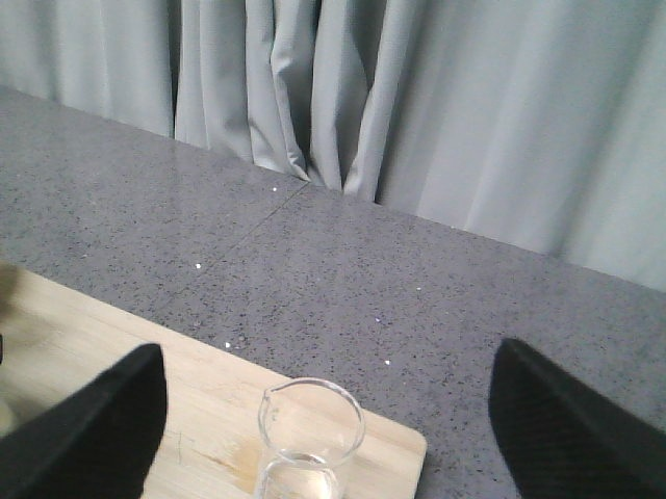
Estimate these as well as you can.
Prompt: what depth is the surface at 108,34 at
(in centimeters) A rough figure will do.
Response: Approximately 65 centimeters.

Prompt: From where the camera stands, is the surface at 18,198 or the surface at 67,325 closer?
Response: The surface at 67,325 is nearer the lens.

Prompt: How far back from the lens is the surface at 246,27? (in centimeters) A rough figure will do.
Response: Roughly 59 centimeters from the viewpoint.

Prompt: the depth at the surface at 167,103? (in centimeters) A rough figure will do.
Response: Estimated at 67 centimeters.

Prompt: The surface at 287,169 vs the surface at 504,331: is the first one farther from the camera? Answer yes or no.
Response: yes

